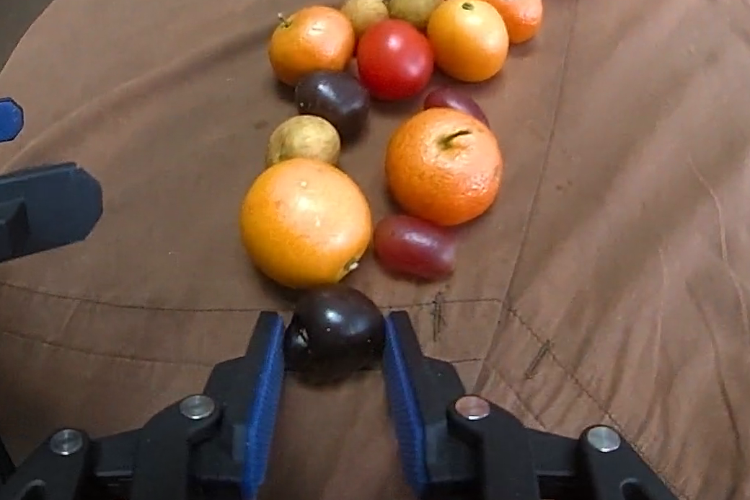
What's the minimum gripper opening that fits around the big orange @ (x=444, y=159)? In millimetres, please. Around 38 mm, I'd say.
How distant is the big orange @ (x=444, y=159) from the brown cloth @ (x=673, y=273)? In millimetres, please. Roughly 100 mm.
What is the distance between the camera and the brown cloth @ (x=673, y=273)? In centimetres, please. 12.7 cm or so.
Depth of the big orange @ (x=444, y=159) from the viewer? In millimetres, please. I'd estimate 130 mm.
